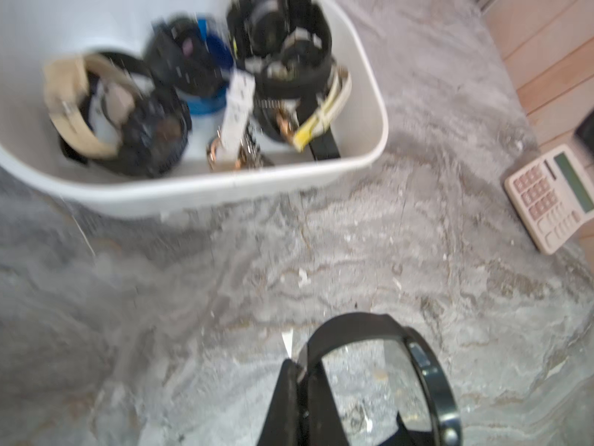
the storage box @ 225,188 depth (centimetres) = 14.9
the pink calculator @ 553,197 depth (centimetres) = 35.9
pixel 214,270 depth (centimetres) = 18.8
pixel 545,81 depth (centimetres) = 45.9
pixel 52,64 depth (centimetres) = 13.0
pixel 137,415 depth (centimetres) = 15.1
